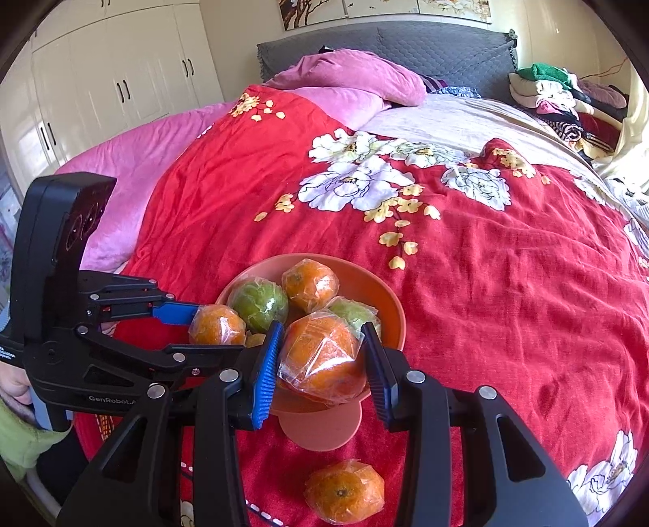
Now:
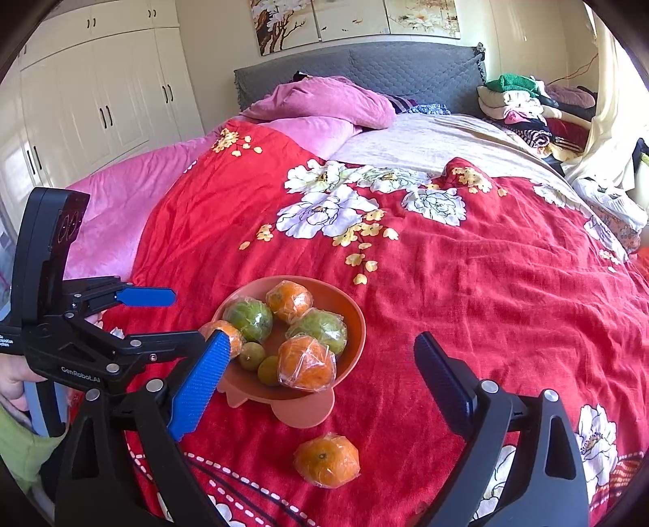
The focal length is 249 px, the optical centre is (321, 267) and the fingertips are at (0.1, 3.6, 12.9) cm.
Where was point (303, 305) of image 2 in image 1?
[327, 290]
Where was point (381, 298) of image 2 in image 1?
[422, 289]
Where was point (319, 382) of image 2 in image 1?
[341, 389]
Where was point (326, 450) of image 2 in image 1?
[347, 486]
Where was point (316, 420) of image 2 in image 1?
[336, 442]
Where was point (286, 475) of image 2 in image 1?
[293, 500]
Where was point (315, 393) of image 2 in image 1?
[336, 406]
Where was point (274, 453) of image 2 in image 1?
[280, 473]
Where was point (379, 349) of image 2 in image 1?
[420, 353]
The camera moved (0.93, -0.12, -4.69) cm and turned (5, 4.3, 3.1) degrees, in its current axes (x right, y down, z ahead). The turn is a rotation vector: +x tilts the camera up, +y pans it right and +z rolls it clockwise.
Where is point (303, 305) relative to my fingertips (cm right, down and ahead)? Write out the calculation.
Same point in image 1: (327, 290)
Lens distortion: small
Corrected for the turn = (327, 290) rotated by (-5, -4.3, -3.1) degrees = (310, 312)
Shift in x = 310 - 303 = 7 px, too small to triangulate
Estimated depth ~ 23.3 cm
Right of the camera = (x - centre x) * depth / focal length = (303 - 321) * 23.3 / 249 = -1.7 cm
Down from the camera = (y - centre y) * depth / focal length = (305 - 267) * 23.3 / 249 = 3.6 cm
From the fingertips = (right, down, depth) - fingertips = (-1.7, 3.6, 23.3) - (0.1, 3.6, 12.9) = (-1.8, 0.0, 10.4) cm
If I closed now, would that point be between the fingertips? no
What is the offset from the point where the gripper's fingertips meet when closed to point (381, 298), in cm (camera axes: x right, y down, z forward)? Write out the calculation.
Same point in image 1: (422, 289)
Lens distortion: too large to triangulate
Estimated depth ~ 23.9 cm
Right of the camera = (x - centre x) * depth / focal length = (381 - 321) * 23.9 / 249 = 5.8 cm
Down from the camera = (y - centre y) * depth / focal length = (298 - 267) * 23.9 / 249 = 3.0 cm
From the fingertips = (right, down, depth) - fingertips = (5.8, 3.0, 23.9) - (0.1, 3.6, 12.9) = (5.7, -0.6, 11.0) cm
If I closed now, would that point be between the fingertips? no
